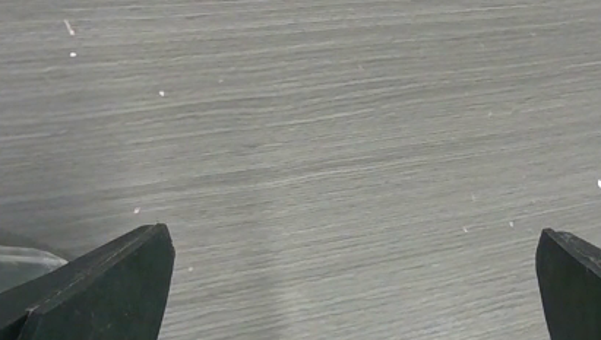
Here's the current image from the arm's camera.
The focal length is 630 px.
how far away is the spot at pixel <467, 6> from the camera in this shot
No need to be exact.
Answer: roughly 18 inches
Guess how far the spot at pixel <284, 143> is from the lens. No need to be exact.
Answer: roughly 16 inches
How far from the spot at pixel <284, 143> is the spot at pixel <467, 6>? No need to be exact.
Answer: roughly 7 inches
When you look at this photo, can you tell me which of the two, the spot at pixel <296, 331> or the spot at pixel <543, 261>, is positioned farther away from the camera that took it?
Answer: the spot at pixel <296, 331>
dist the spot at pixel <543, 261> to the spot at pixel <296, 331>? No need to be exact.
Answer: roughly 10 inches
Depth reading at the spot at pixel <367, 151>? No need to be exact.
Answer: roughly 16 inches
Give me the range from the camera to the spot at pixel <217, 191>. No need to be exact.
Answer: roughly 15 inches
Kindly provide the distance between the spot at pixel <234, 110> and the spot at pixel <217, 191>. No need to be exact.
Answer: roughly 2 inches
